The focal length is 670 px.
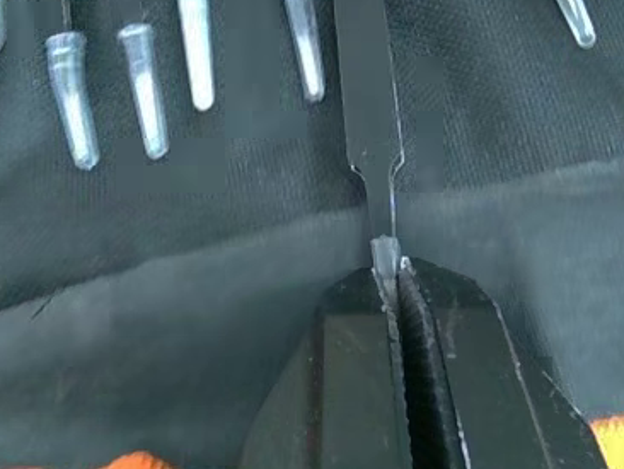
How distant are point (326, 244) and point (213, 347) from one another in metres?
0.024

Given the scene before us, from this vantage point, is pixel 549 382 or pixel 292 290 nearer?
pixel 549 382

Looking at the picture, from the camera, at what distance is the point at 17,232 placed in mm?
116

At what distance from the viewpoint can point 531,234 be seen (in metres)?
0.107

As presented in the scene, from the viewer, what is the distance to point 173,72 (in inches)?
4.76

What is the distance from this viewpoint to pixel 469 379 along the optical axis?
6.7cm

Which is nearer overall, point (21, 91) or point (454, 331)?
point (454, 331)

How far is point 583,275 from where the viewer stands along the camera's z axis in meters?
0.104

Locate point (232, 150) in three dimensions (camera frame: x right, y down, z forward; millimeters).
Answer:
(-14, -15, 118)

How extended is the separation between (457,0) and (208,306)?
0.070m

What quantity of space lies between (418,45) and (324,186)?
0.105 feet

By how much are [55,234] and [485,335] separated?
77 millimetres

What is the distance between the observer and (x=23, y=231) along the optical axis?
0.116 metres

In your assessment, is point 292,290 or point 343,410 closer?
point 343,410

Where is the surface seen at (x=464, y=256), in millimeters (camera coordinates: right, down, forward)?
(23, 3, 101)

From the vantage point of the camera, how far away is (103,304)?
108 mm

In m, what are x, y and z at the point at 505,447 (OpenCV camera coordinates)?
(0.018, 0.019, 0.061)

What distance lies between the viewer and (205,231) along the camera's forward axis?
0.371 feet

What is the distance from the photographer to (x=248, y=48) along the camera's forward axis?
122 mm

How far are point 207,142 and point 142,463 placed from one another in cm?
5.4

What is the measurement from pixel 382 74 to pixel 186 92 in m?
0.035
